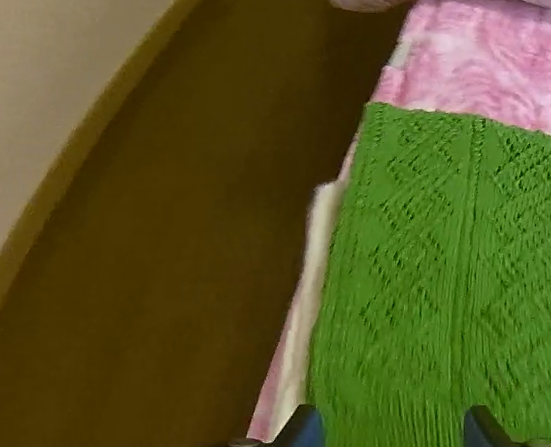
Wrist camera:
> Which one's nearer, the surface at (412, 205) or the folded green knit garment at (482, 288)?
folded green knit garment at (482, 288)
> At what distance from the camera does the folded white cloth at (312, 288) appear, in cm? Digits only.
35.5
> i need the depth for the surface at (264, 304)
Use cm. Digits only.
111.2
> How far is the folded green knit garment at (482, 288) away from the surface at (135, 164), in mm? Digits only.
1166
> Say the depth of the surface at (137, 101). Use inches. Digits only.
59.0
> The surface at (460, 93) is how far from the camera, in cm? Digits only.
53.2
